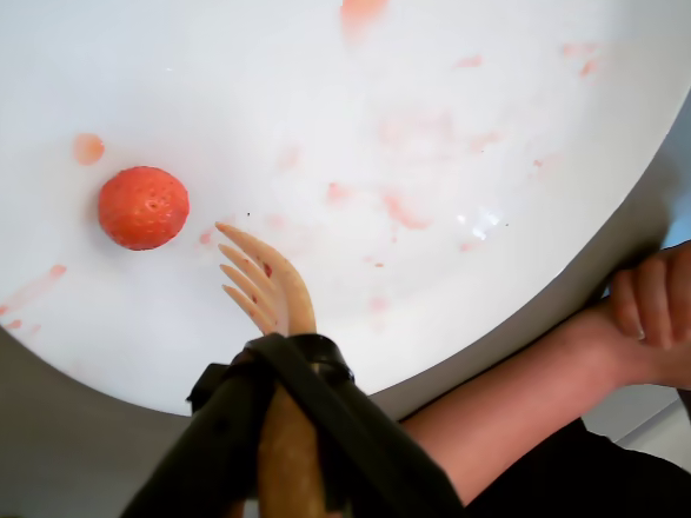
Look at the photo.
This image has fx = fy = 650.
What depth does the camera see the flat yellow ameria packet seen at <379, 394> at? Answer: I don't see any flat yellow ameria packet in this image.
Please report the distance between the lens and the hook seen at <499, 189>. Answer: This photo doesn't show any hook.
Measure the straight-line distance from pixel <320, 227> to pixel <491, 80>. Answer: approx. 3 inches
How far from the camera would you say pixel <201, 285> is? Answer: approx. 8 inches
